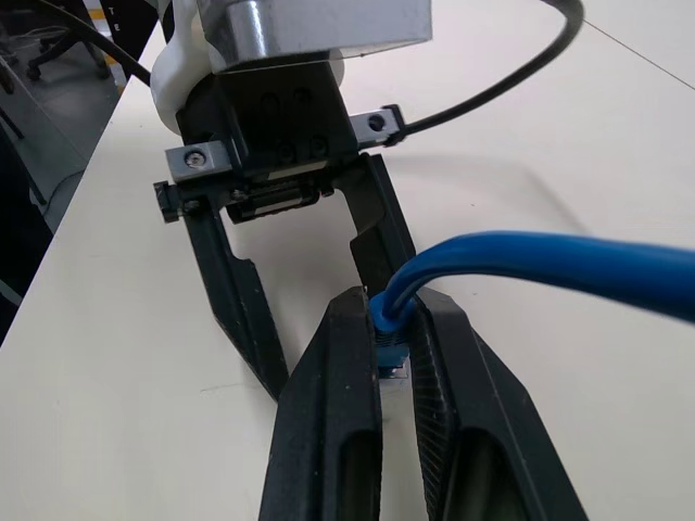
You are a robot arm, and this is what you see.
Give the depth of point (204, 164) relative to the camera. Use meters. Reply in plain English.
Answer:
That's 0.122 metres.
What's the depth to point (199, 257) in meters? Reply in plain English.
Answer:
Maybe 0.128 metres.
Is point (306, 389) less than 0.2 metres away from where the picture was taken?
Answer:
yep
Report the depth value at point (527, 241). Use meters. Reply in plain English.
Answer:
Around 0.053 metres.
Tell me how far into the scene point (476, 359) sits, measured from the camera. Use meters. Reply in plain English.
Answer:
Roughly 0.069 metres.
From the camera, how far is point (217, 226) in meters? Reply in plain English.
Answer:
Approximately 0.130 metres.
